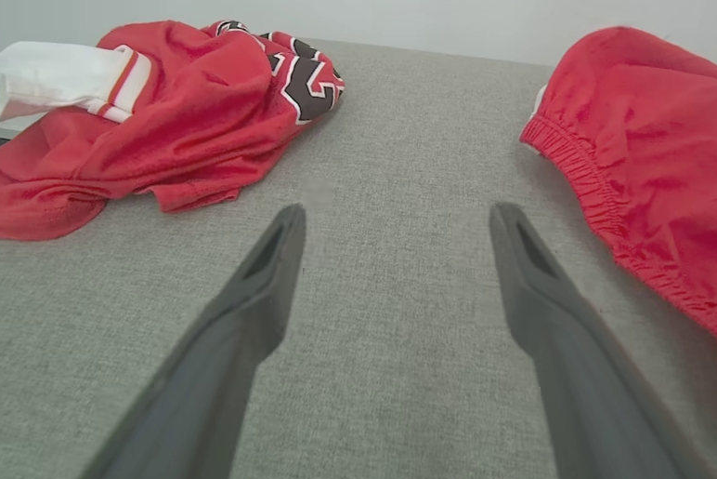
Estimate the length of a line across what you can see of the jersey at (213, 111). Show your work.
Real size ≈ 21.6 cm
Edges: (1, 146), (344, 91)
Size in the image = √((344 - 1)² + (146 - 91)²) = 347 px
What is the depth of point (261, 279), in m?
0.084
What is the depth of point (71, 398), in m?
0.168
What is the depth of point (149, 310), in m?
0.196
